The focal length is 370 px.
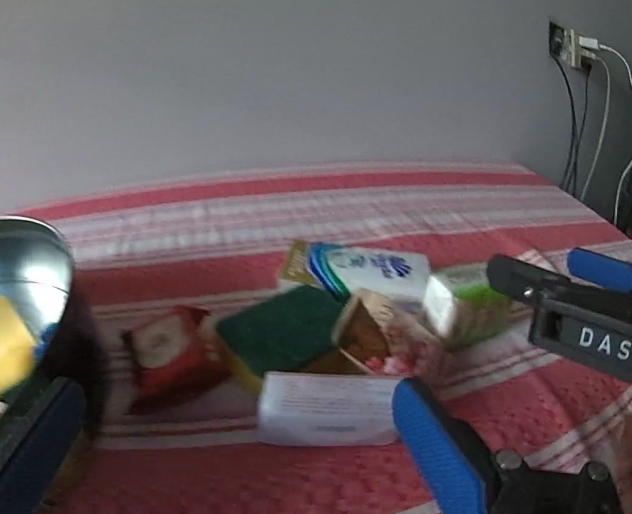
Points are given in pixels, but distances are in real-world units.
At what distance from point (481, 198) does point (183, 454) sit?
0.43m

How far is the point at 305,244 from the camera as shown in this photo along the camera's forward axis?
267 millimetres

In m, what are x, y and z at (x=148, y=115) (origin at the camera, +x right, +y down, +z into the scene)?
(-0.198, -0.178, 0.401)

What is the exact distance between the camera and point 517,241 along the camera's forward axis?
35.3 centimetres

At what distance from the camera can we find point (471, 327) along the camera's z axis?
0.689ft

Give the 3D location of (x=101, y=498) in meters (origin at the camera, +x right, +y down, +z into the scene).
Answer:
(-0.091, 0.110, 0.121)

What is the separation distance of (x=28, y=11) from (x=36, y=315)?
1.212 feet

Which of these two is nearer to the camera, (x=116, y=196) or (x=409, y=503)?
(x=409, y=503)

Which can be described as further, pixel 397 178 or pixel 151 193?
pixel 397 178

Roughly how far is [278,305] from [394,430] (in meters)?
0.09

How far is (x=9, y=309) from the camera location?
0.561ft

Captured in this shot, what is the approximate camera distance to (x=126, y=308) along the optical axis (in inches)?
9.21

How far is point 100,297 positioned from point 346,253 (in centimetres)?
18.3

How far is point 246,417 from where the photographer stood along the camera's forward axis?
0.568ft

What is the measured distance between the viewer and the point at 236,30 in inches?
15.09

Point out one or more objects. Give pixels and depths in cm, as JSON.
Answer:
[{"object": "white packet", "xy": [327, 407], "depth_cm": 14.6}]

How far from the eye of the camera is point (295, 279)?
23.5 cm

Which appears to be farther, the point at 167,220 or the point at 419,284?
the point at 167,220
